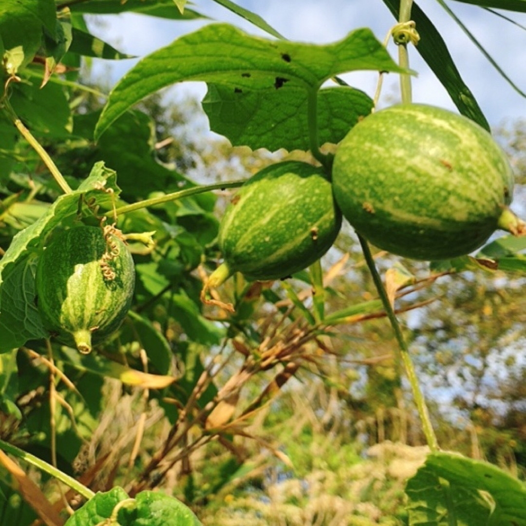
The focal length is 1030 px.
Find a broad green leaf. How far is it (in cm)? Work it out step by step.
Pixel: (244, 65)
Edges: (112, 91), (383, 48)
Apparent size = √((383 - 112)² + (91 - 48)²) = 274 px
Real size ≈ 8.5 cm
Depth = focal length × real size / apparent size = 1030 × 8.5 / 274 = 32.0 cm
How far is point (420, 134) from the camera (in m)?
0.32
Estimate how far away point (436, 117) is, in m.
0.32
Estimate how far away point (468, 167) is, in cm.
30.9
